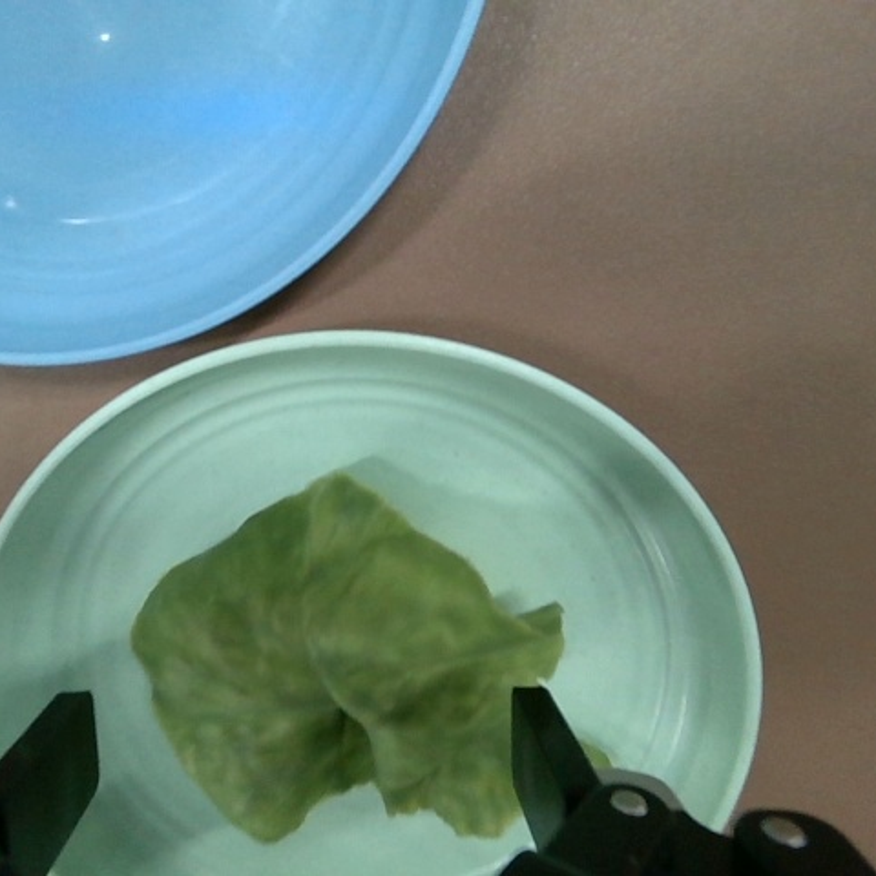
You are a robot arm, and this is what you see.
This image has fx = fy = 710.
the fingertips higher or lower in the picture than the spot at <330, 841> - Higher.
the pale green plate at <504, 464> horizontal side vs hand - Right.
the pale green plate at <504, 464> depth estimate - 17 centimeters.
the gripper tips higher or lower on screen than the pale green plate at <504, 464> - Lower.
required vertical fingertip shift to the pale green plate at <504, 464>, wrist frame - 5 centimeters up.
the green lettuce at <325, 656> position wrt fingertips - 0 centimeters to the right, then 1 centimeter up, then 0 centimeters back.
